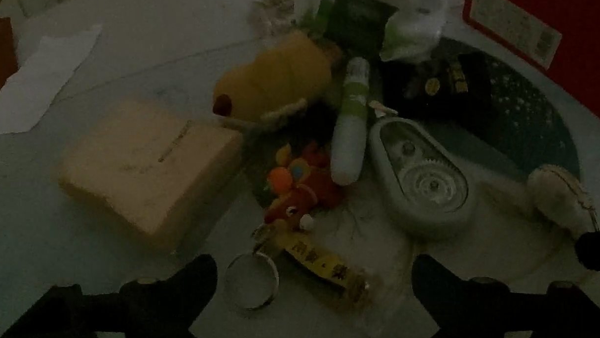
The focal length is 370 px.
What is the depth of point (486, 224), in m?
0.189
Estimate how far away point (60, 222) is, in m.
0.193
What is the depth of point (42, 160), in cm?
22.6
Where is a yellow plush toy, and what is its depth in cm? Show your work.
Position in the image: (289, 75)
Opposite edges: (259, 53), (294, 110)
Span in the image = √((294 - 259)² + (110 - 53)²) = 67 px
Physical span ≈ 4.0 cm
Distance = focal length · physical span / span in the image = 370 · 4.0 / 67 = 22.1 cm
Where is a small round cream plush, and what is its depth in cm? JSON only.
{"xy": [558, 193], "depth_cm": 16.0}
